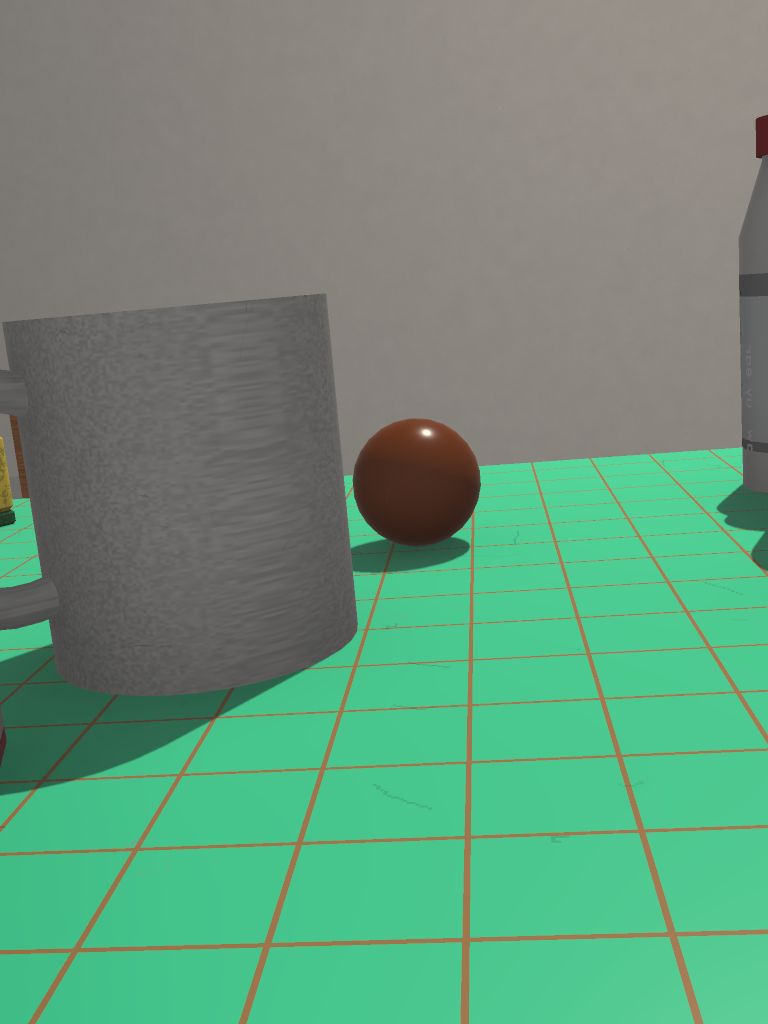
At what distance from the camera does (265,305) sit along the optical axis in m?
0.236

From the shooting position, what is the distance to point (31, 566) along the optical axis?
0.382 m

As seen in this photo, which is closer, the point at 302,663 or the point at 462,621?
the point at 302,663

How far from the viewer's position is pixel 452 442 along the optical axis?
1.135 ft

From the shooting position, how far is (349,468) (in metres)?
3.728

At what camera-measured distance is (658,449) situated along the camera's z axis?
134.88 inches

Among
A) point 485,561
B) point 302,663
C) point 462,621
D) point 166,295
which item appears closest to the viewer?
point 302,663

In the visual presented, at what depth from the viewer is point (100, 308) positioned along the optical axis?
3854mm

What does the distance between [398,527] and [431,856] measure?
0.611 feet

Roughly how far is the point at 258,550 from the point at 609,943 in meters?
0.127

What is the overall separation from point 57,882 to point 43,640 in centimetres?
13.5

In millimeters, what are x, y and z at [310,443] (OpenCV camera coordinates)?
(-17, -16, 250)

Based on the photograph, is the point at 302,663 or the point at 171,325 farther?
the point at 302,663

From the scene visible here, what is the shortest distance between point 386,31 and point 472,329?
966 millimetres

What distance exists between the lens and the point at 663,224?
3274 mm

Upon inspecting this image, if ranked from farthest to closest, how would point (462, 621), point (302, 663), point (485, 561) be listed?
point (485, 561) > point (462, 621) > point (302, 663)

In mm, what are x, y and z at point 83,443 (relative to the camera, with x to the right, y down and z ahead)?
(-66, -15, 235)

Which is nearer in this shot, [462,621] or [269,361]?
[269,361]

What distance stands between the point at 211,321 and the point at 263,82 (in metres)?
3.575

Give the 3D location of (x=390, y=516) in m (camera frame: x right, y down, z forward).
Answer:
(0.002, 0.001, 0.343)

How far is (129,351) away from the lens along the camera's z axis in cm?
22.7

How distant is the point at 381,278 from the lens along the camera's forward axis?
11.645 feet

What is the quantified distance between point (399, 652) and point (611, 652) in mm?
50
